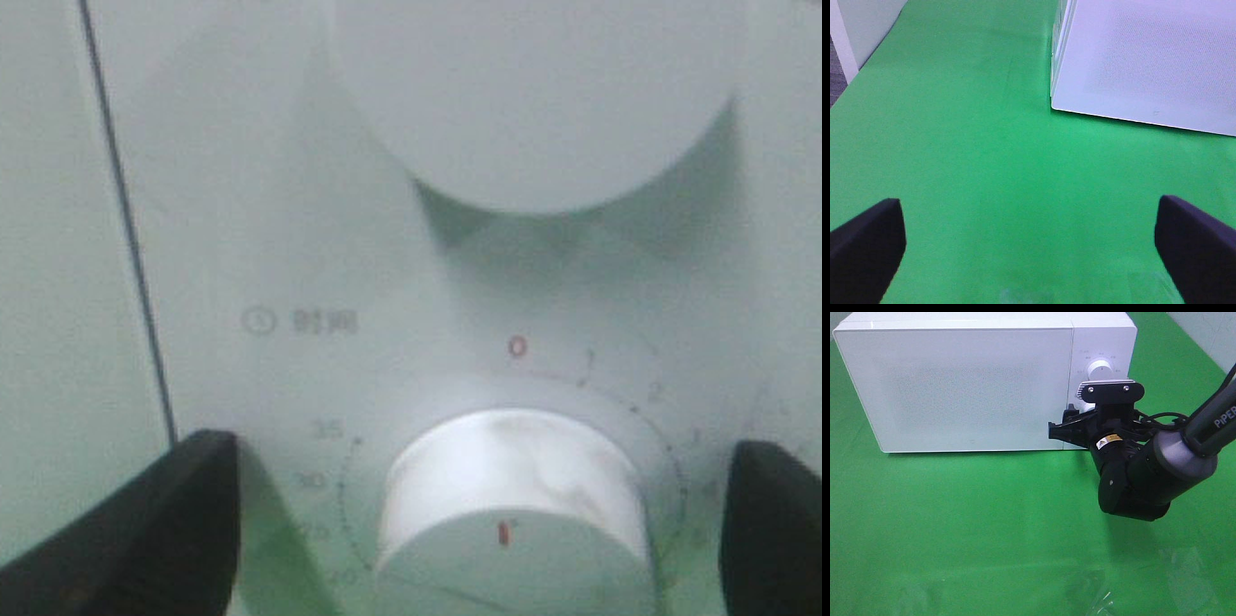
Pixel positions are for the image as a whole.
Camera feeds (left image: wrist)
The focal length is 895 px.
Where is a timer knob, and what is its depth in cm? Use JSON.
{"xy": [519, 543], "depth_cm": 10.8}
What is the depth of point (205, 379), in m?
0.116
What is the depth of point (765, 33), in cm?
9.3
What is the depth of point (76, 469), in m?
0.123
